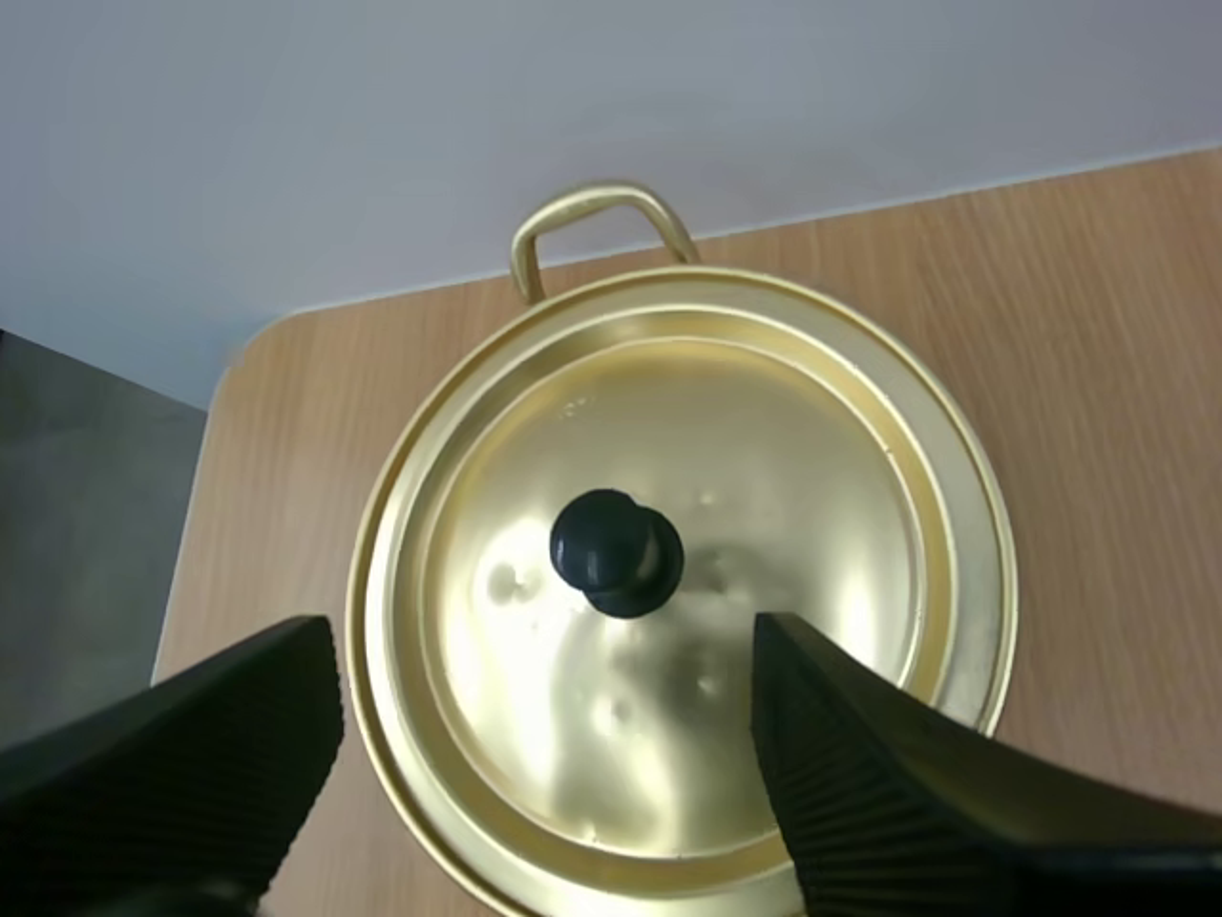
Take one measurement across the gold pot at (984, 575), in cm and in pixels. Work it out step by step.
Real size ~ 17.0 cm
Edges: (348, 591), (1016, 591)
Size in the image = 1016 - 348 = 668 px
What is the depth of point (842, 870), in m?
0.080
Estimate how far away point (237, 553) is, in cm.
33.1
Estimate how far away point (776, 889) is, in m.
0.154
